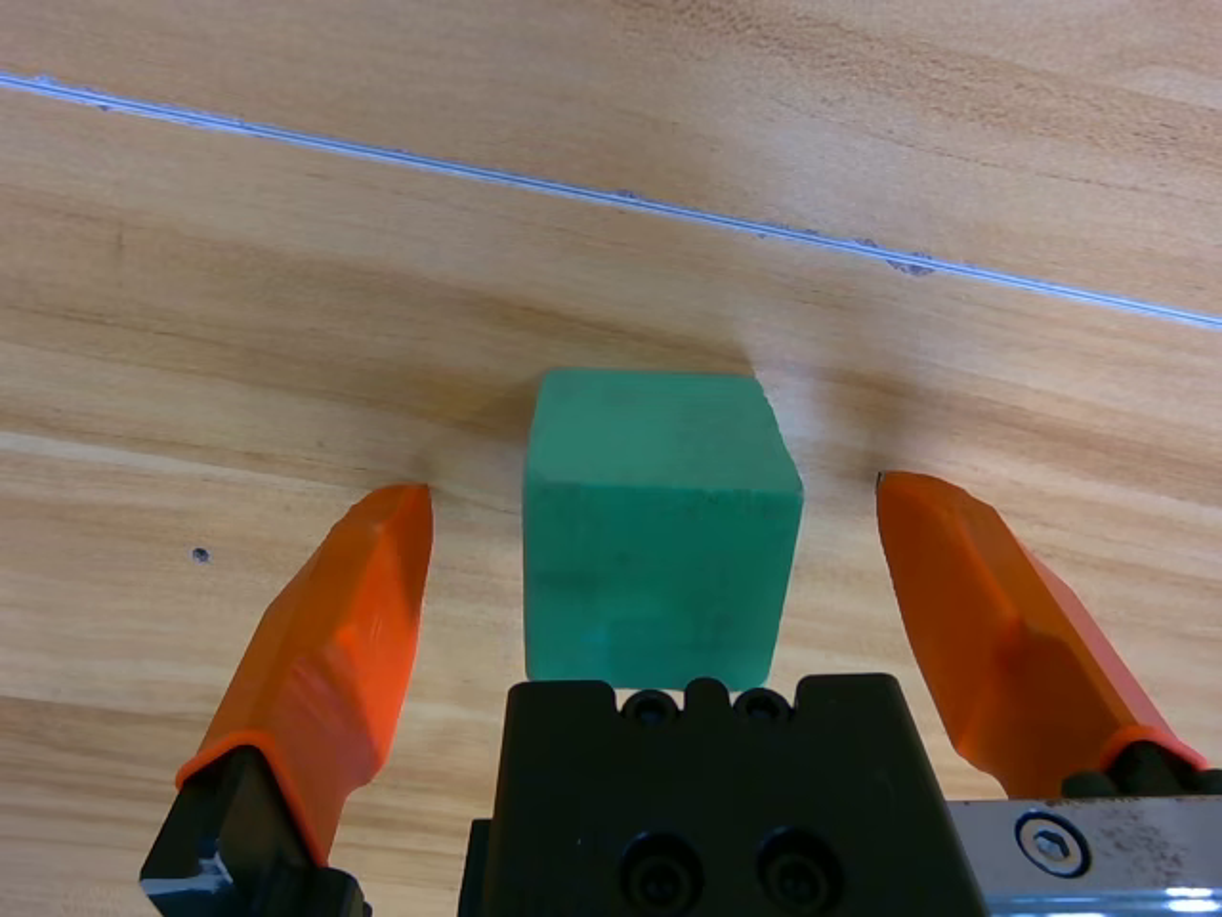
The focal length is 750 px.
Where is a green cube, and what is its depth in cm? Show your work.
Location: (659, 530)
Endpoints: (524, 526), (797, 535)
Size in the image = √((797 - 524)² + (535 - 526)²) = 273 px
True size ≈ 3.9 cm
Depth = focal length × true size / size in the image = 750 × 3.9 / 273 = 10.7 cm
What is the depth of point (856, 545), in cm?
16.0
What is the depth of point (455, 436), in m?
0.147
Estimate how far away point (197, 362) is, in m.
0.140
